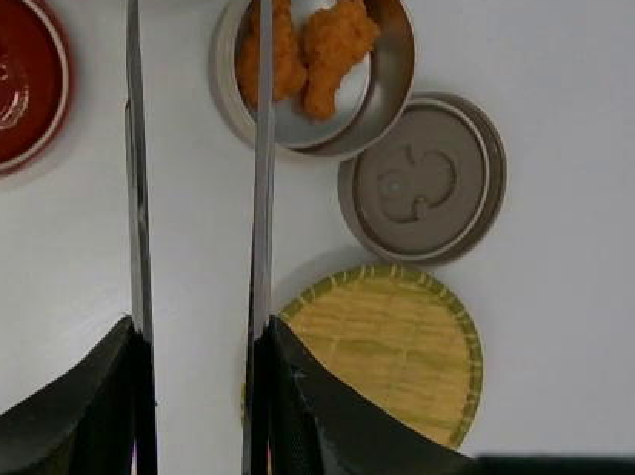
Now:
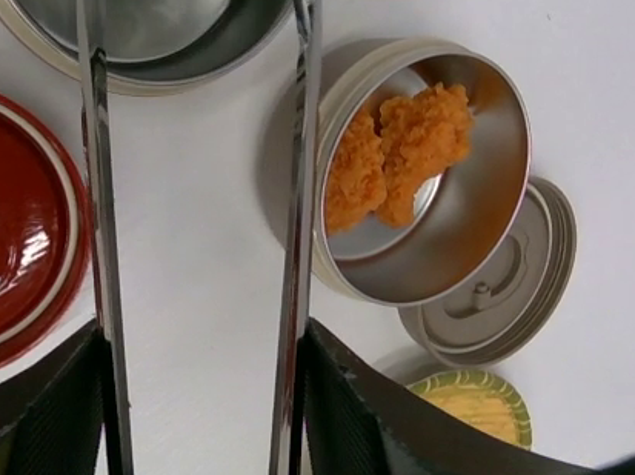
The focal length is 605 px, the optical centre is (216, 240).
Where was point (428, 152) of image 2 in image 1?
[333, 45]
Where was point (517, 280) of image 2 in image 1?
[454, 196]
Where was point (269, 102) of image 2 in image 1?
[218, 14]
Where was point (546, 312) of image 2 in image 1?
[484, 228]
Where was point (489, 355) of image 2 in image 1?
[430, 263]
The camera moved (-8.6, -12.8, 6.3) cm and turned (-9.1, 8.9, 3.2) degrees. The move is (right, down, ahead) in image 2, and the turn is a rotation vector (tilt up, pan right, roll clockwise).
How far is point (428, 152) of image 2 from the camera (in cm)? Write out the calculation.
Match in image 1: (333, 45)
Lens distortion: small
Corrected for the turn = (333, 45) rotated by (9.1, -8.9, -3.2) degrees = (228, -67)
Disparity in y = -67 − 152 = -219 px
Pixels from centre = -67 − 240 = -307 px
Depth = (focal length × move down − pixels from centre × move ahead) / disparity = (605 × (-12.8) − (-307) × 6.3) / (-219) = (-7744 − (-1934.1)) / (-219) = -5809.9 / (-219) = 26.5 cm
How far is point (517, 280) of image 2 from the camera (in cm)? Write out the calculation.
Match in image 1: (454, 196)
Lens distortion: small
Corrected for the turn = (454, 196) rotated by (9.1, -8.9, -3.2) degrees = (350, 91)
Disparity in y = 91 − 280 = -189 px
Pixels from centre = 91 − 240 = -149 px
Depth = (focal length × move down − pixels from centre × move ahead) / disparity = (605 × (-12.8) − (-149) × 6.3) / (-189) = (-7744 − (-938.7)) / (-189) = -6805.3 / (-189) = 36.0 cm
